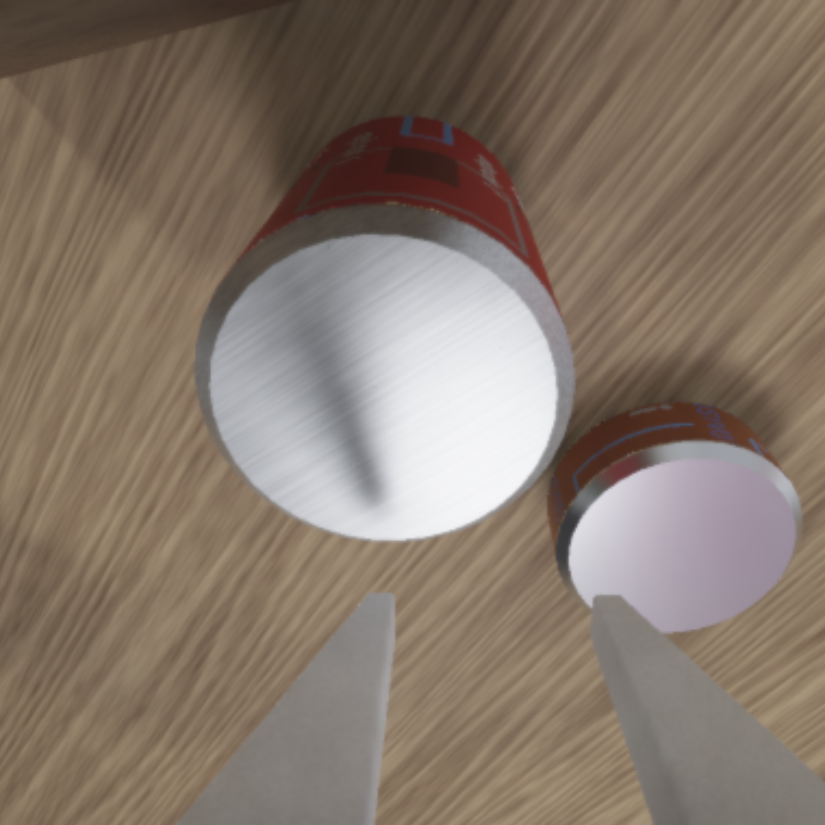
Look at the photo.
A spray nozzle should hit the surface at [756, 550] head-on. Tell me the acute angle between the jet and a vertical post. Approx. 0 degrees.
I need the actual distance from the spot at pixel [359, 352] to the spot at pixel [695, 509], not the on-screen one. Approx. 6 inches.
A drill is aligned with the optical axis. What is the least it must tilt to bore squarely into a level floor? Approx. 30 degrees.
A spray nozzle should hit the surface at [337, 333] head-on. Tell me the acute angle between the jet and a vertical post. Approx. 0 degrees.
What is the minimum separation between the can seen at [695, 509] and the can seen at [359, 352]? Approx. 2 inches.
